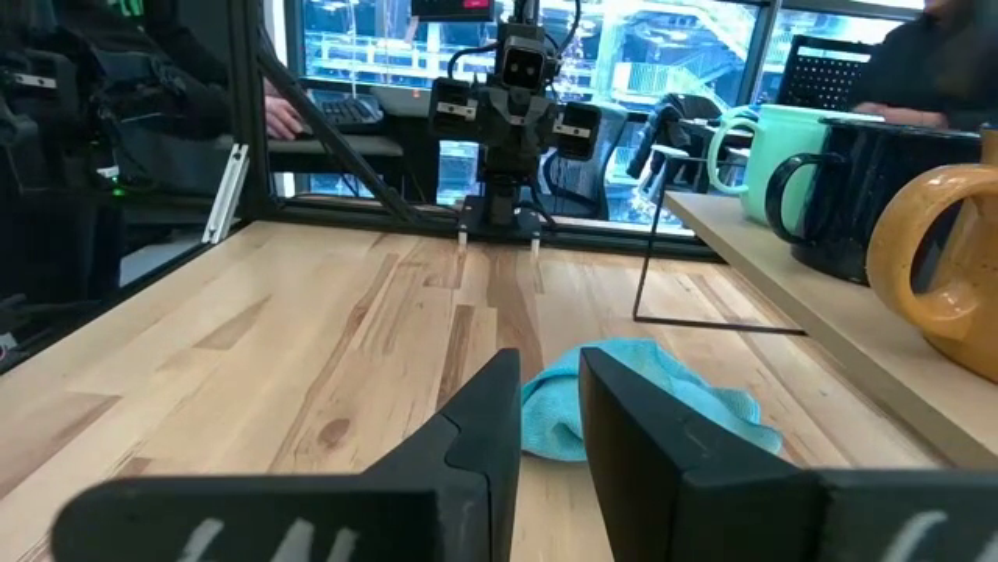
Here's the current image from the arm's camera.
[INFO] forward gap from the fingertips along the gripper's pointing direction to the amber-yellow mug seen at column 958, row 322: 10.8 cm.
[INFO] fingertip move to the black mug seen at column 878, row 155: Right: 21.1 cm, then up: 2.3 cm, then forward: 21.4 cm.
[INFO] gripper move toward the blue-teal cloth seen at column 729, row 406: Right: 15.9 cm, then down: 16.9 cm, then forward: 23.6 cm.
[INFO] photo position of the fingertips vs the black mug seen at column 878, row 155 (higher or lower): Lower.
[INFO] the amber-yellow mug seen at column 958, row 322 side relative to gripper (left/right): Right.
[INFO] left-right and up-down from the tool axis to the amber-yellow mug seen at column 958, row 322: Right: 19.0 cm, then down: 3.9 cm.
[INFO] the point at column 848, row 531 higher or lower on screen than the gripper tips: Lower.
